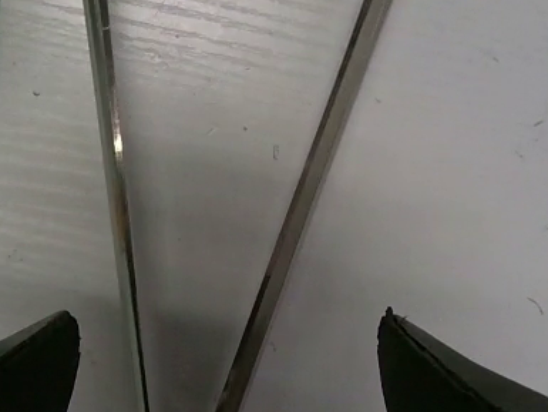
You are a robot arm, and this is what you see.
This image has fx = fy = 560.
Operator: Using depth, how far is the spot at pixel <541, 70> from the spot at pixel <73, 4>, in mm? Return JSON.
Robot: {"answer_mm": 146}
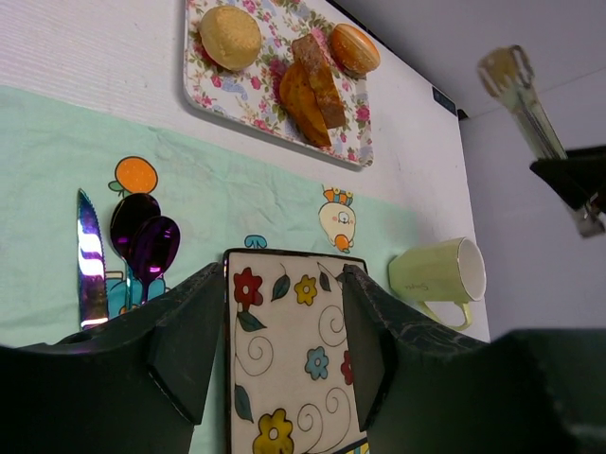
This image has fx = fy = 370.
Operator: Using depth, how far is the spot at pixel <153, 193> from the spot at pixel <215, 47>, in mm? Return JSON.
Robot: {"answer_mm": 162}
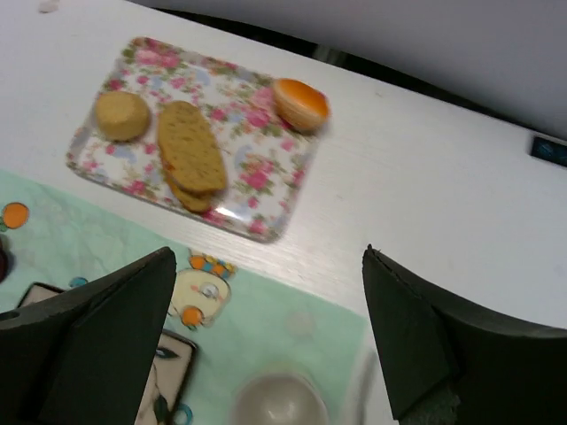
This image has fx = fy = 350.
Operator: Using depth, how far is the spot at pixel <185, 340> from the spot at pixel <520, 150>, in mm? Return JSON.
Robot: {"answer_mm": 479}
